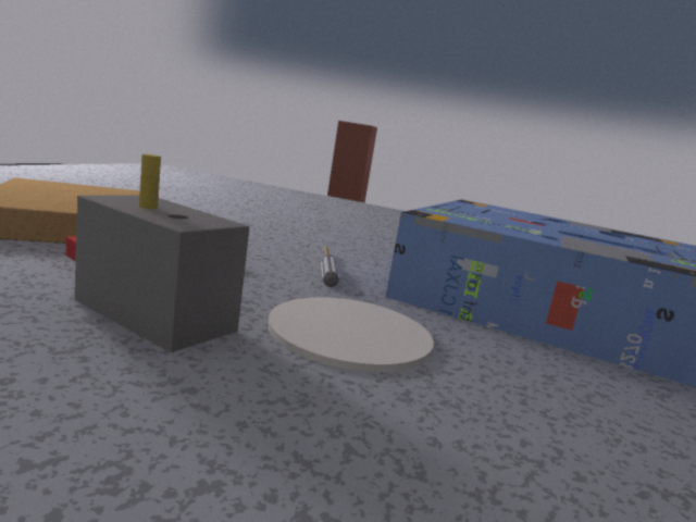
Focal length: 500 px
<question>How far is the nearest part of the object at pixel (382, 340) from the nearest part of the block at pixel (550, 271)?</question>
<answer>around 3.3 cm</answer>
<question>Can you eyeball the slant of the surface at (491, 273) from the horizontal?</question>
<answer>around 90 degrees</answer>
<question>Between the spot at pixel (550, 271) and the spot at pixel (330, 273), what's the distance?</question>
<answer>around 14.4 cm</answer>
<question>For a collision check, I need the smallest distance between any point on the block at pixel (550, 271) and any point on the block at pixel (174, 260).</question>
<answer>around 12.8 cm</answer>
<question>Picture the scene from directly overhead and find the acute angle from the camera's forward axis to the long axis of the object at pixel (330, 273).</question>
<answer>around 7 degrees</answer>
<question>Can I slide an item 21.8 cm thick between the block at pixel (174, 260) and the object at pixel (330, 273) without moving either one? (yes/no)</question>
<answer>no</answer>
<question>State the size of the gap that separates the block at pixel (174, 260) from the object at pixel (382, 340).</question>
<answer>around 1.6 cm</answer>
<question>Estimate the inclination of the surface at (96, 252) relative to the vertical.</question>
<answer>around 0 degrees</answer>
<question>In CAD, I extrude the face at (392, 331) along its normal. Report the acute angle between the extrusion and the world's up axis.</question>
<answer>around 0 degrees</answer>
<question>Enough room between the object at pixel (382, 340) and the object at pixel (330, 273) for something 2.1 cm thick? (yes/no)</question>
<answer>yes</answer>
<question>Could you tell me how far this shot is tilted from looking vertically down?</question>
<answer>around 76 degrees</answer>
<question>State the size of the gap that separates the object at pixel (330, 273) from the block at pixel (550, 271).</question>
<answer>around 3.4 cm</answer>
